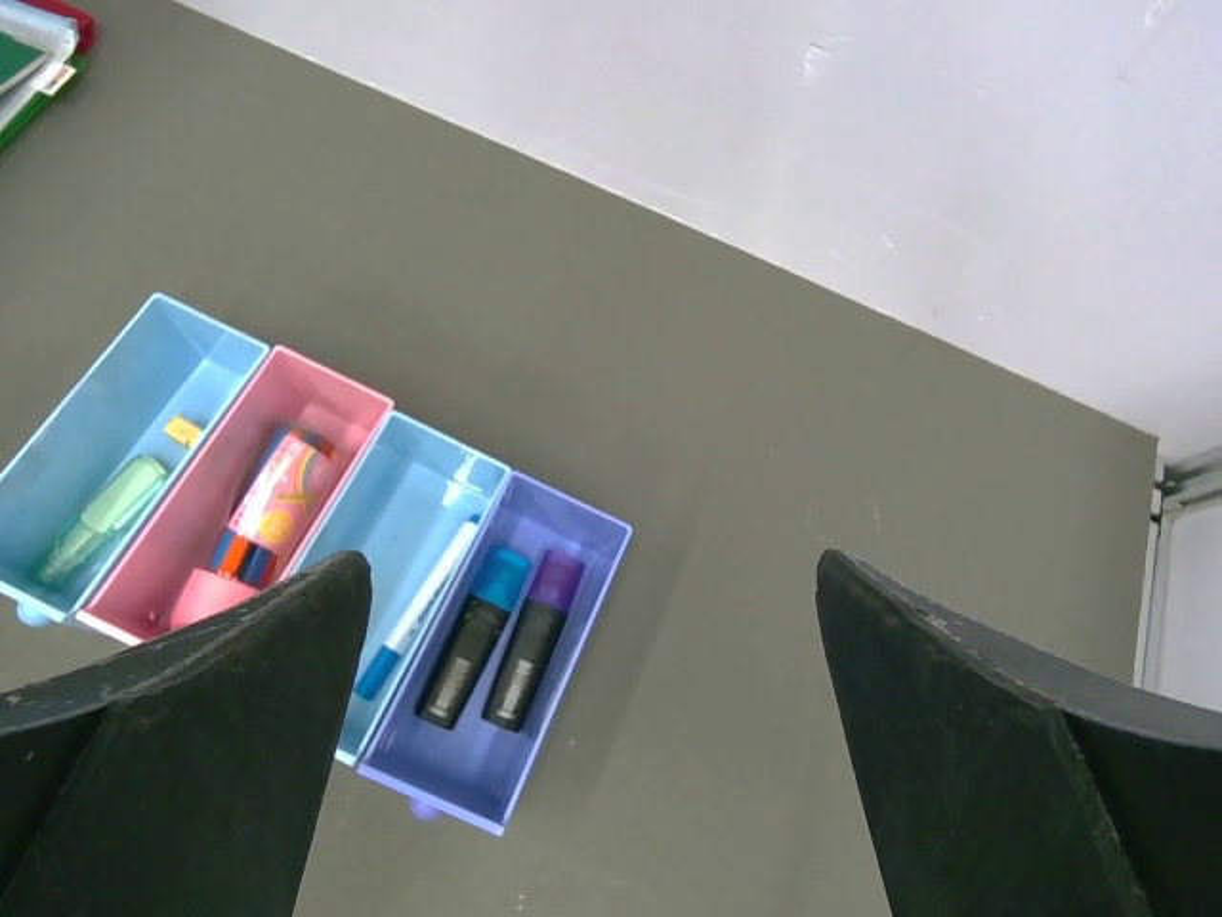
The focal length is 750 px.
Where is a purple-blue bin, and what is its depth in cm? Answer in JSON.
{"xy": [464, 772], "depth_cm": 41.7}
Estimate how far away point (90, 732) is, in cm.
6.9
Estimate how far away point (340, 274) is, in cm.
51.2
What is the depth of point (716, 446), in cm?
51.7
